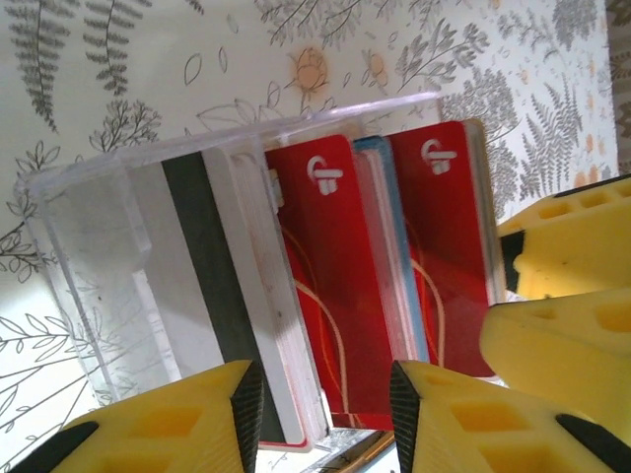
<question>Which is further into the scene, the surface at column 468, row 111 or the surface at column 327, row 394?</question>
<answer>The farther one is the surface at column 468, row 111.</answer>
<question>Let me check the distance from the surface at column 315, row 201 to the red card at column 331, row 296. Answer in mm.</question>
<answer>I get 29 millimetres.</answer>
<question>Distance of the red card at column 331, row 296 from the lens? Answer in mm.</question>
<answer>Looks like 115 millimetres.</answer>
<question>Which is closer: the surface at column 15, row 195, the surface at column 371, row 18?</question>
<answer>Looks like the surface at column 15, row 195.</answer>
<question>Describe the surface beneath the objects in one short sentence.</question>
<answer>It is a white surface printed with plants and flowers.</answer>
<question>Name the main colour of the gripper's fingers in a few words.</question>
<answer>Yellow</answer>
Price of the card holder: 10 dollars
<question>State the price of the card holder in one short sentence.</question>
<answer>The card holder costs 10 dollars.</answer>
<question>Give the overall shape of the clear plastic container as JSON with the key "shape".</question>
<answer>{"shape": "rectangular"}</answer>
